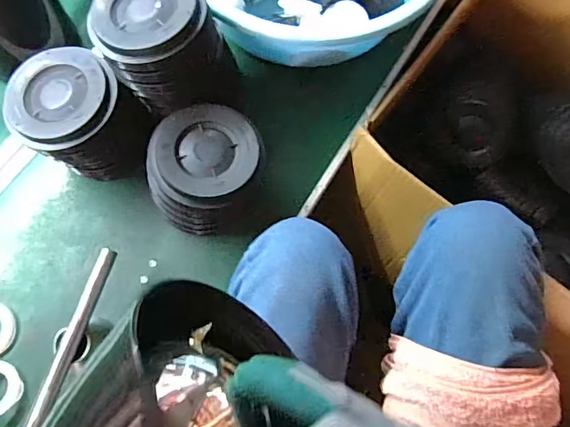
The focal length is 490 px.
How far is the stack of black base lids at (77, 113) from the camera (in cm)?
57.6
